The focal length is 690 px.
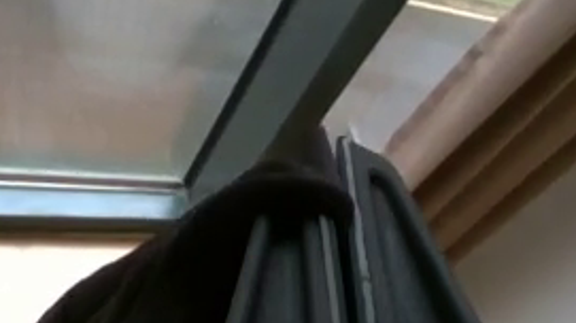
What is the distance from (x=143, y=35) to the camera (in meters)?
1.174

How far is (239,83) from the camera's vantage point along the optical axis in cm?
131.1

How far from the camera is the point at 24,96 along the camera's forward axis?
1.239 metres

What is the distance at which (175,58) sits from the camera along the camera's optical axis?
4.079 ft

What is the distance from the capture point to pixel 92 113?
131.9 cm

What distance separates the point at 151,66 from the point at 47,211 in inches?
14.48

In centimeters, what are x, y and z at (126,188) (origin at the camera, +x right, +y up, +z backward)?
(-34.3, -5.8, -148.0)

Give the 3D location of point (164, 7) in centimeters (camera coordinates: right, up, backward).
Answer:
(-19.7, 24.9, -113.3)

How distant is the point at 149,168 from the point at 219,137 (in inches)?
8.24

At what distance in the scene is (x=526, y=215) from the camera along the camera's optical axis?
103.0cm

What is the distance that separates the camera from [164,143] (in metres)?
1.451

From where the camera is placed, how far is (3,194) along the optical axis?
1.345 meters

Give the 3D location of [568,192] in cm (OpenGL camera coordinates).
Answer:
(38.1, -4.3, -93.3)

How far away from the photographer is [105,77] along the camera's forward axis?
1.241m
